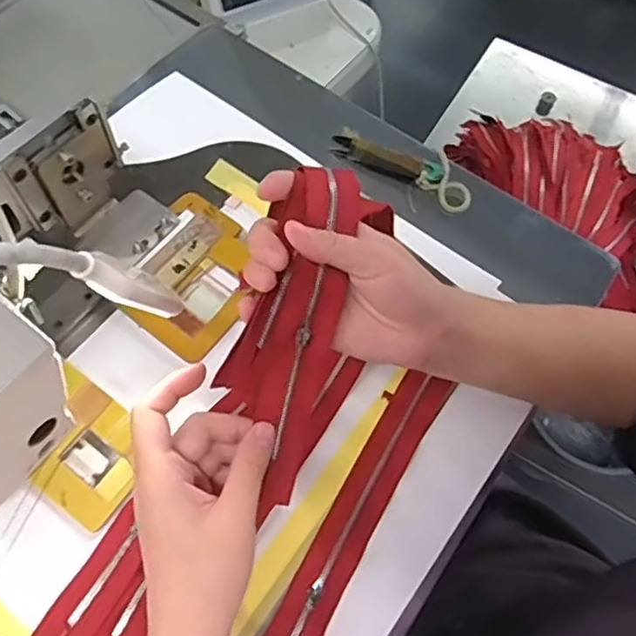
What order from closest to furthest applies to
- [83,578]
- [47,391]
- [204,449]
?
[47,391]
[204,449]
[83,578]

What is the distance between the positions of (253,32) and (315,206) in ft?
1.71

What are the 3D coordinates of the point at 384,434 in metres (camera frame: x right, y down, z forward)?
(0.047, 0.082, 0.468)

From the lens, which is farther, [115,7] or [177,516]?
[115,7]

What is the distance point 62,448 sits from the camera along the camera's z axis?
44.1cm

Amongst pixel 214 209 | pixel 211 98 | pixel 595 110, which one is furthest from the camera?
pixel 595 110

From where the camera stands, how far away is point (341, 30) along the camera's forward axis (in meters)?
0.78

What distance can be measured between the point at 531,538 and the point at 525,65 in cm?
73.7

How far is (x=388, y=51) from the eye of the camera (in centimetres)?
197.0

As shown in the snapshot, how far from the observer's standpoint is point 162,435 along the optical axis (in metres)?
0.34

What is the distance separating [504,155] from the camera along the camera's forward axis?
799 mm

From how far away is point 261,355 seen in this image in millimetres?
355

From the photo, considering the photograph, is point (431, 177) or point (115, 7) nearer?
point (431, 177)

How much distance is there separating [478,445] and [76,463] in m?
0.28

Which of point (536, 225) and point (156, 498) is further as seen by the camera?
point (536, 225)

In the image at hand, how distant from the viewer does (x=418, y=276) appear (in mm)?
352

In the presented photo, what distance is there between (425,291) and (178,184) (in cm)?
27.9

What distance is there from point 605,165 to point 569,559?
19.72 inches

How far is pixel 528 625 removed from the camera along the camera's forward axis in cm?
45.5

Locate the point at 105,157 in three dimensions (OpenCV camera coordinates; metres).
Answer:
(-0.167, -0.127, 0.485)

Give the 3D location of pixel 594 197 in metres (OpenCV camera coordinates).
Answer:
(0.349, -0.154, 0.787)

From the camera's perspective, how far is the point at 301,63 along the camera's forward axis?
79.1 cm

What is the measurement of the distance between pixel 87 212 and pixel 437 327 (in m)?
0.29
